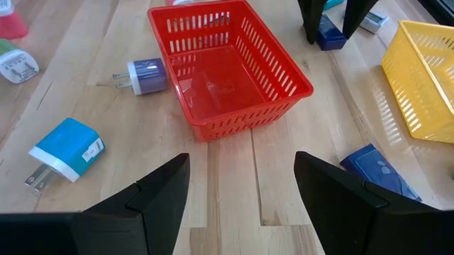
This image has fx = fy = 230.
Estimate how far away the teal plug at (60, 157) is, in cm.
17.2
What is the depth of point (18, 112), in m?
0.220
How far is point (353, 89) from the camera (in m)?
0.288
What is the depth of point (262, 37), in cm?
24.5
